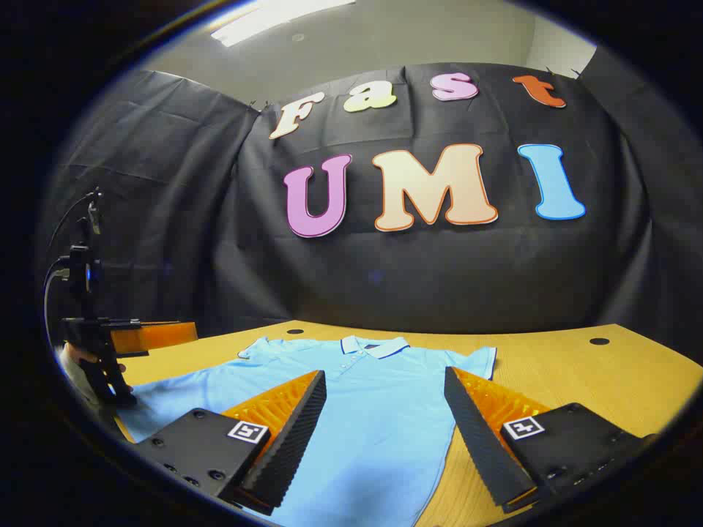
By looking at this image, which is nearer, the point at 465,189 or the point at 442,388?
the point at 442,388

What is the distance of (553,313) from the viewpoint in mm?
443

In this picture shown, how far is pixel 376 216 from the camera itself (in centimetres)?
69.5

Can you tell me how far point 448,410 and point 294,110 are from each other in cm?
130.5

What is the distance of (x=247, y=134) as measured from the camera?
3.125 feet

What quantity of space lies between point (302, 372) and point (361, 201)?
0.575m

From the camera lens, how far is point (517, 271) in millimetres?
504

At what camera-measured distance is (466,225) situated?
0.577 metres

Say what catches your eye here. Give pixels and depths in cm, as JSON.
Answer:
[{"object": "shirt", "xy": [371, 417], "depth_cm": 23.2}]

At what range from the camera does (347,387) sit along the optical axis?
1.054 ft

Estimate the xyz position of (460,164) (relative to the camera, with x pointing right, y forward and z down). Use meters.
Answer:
(0.315, 0.584, -0.344)

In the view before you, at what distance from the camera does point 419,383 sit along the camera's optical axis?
0.310 m

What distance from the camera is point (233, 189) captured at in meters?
0.929

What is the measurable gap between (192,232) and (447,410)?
105.2 centimetres

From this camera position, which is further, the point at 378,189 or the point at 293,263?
the point at 293,263

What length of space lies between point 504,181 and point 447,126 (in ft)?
0.973

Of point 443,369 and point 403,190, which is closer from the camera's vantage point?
point 443,369

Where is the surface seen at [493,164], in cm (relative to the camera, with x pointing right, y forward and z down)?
(40.4, 53.6, -34.2)
